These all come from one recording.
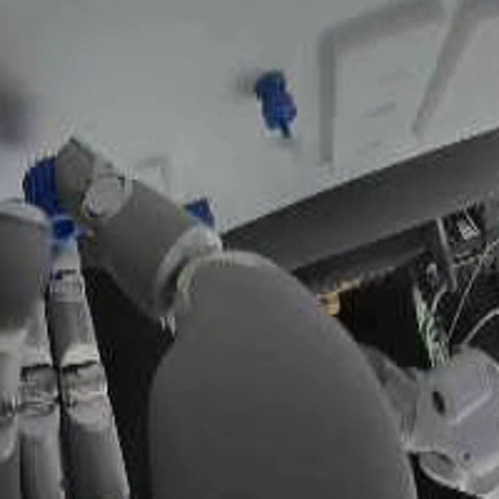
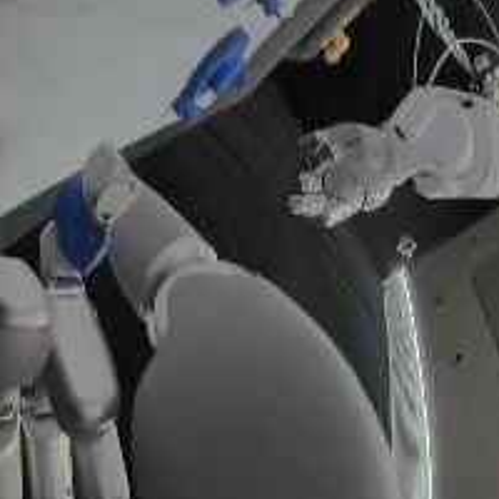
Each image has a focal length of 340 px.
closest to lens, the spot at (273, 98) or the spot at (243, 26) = The spot at (243, 26)
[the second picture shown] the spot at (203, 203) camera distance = 123 centimetres
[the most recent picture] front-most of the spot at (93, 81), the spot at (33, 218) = The spot at (93, 81)
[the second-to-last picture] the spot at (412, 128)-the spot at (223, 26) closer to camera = The spot at (223, 26)
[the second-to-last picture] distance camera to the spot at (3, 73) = 8 centimetres
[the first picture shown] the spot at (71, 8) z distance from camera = 8 centimetres
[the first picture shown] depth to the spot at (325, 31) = 13 centimetres
